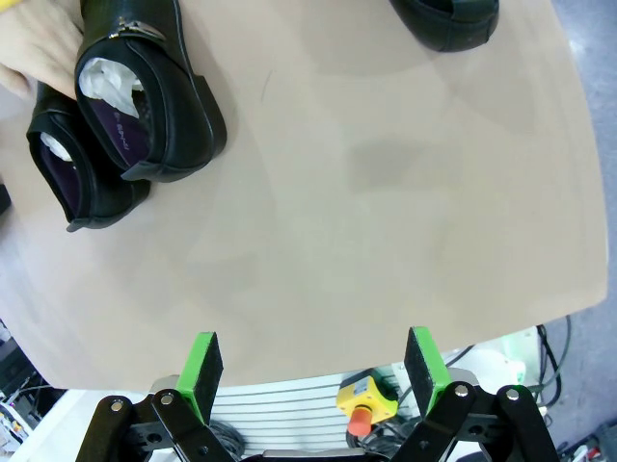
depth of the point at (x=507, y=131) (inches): 9.4
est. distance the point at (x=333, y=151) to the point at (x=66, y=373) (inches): 31.0
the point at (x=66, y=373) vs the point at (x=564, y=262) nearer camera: point at (x=564, y=262)
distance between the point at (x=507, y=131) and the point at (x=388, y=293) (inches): 7.2
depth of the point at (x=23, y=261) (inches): 19.3
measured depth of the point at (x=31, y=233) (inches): 17.6
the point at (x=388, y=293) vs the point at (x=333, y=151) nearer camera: point at (x=333, y=151)
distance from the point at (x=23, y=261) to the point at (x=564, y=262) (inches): 31.5
